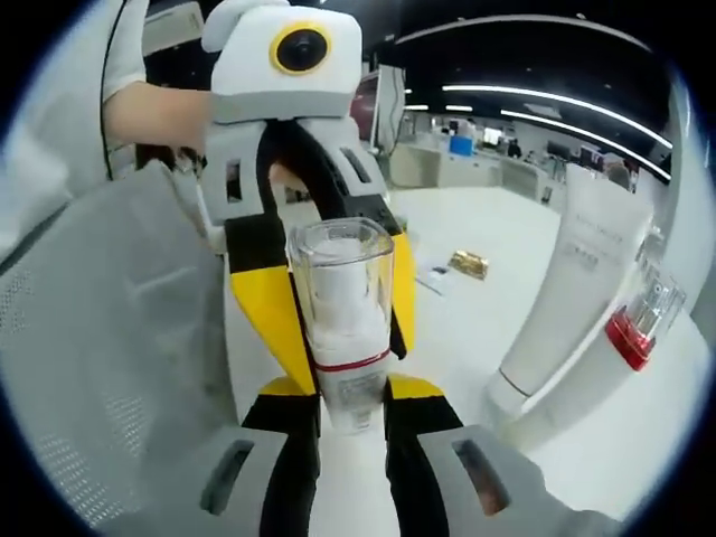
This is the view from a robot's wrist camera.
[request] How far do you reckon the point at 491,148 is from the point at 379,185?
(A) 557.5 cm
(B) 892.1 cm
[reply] (A) 557.5 cm
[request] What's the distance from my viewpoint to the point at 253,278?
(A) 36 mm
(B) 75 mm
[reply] (B) 75 mm
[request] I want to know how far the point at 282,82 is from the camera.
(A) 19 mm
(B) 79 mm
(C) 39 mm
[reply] (B) 79 mm
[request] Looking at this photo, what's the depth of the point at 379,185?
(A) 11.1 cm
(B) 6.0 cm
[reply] (A) 11.1 cm
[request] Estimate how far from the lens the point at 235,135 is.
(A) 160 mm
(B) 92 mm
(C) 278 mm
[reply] (B) 92 mm
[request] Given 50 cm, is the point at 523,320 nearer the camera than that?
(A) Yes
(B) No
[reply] (A) Yes
